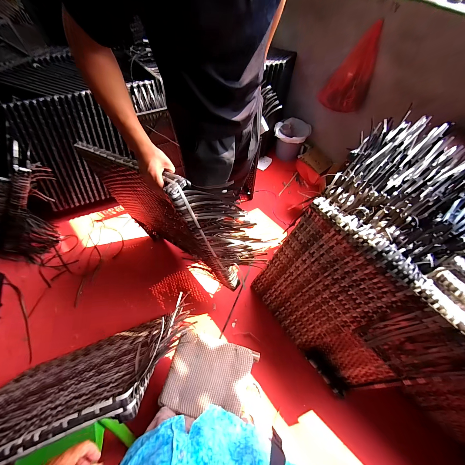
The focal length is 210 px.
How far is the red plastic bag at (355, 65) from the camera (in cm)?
120.8
